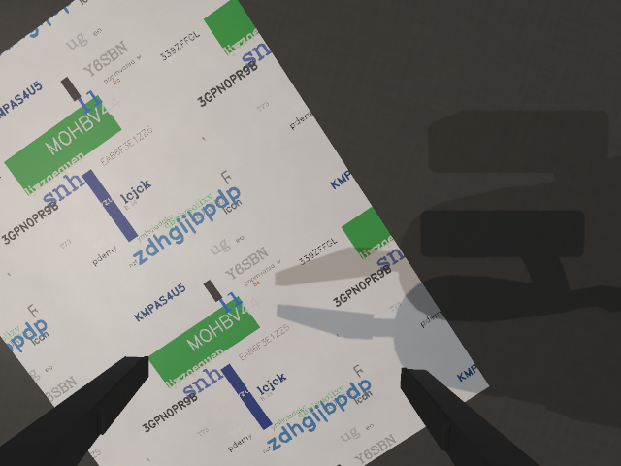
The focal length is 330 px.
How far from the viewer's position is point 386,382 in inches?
7.62

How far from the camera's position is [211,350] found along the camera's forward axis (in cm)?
18.1

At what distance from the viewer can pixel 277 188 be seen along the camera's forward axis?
178mm

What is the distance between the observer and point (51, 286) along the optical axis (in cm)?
16.8

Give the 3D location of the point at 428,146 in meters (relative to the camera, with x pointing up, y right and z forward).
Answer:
(0.046, 0.062, 0.186)

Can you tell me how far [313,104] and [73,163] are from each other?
13.2 cm

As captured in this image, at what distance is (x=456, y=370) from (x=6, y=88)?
0.942 ft

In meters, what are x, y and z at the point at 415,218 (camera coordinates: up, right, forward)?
(0.008, 0.056, 0.188)

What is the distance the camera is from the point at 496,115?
0.189m

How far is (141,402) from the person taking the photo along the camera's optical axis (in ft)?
0.586

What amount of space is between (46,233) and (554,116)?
280 millimetres

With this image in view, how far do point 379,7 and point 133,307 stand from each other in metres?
0.206

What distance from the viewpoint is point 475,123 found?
0.188 metres

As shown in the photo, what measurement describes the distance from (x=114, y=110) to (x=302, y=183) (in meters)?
0.106

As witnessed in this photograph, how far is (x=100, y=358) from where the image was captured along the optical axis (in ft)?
0.571

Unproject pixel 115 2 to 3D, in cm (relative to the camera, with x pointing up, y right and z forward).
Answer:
(11.9, -10.0, 16.1)

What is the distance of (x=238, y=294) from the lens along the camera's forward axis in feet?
0.591
